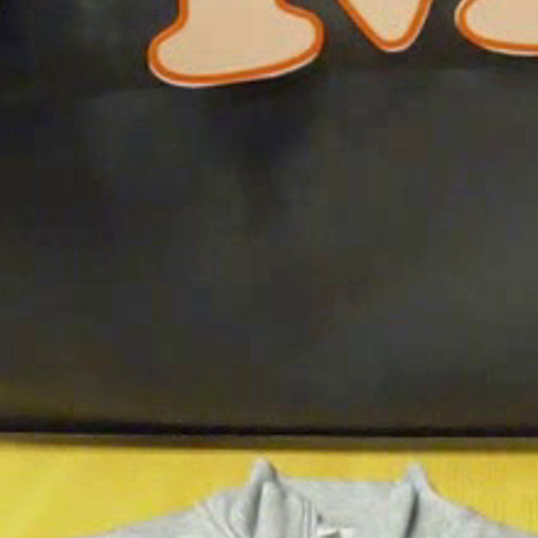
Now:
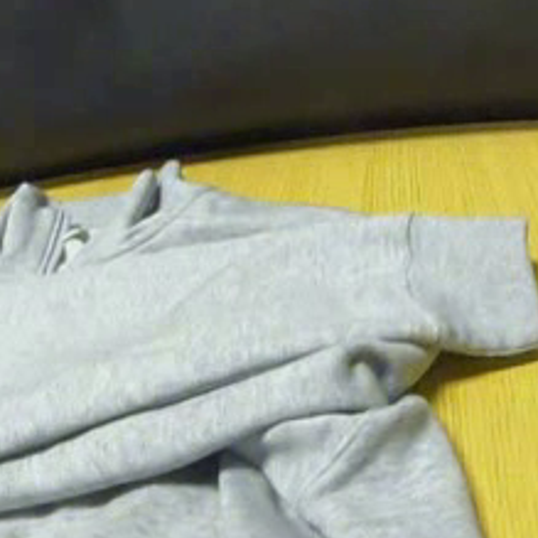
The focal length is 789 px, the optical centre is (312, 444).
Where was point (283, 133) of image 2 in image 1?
[511, 429]
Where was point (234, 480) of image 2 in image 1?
out of view
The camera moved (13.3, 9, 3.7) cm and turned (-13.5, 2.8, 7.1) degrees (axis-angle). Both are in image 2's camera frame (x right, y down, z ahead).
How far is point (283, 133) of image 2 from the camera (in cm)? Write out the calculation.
Match in image 1: (511, 429)
Lens distortion: too large to triangulate
Depth by eye ≈ 53.8 cm
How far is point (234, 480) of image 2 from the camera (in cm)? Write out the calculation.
Match in image 1: out of view, so can't triangulate
Depth by eye ≈ 26.4 cm
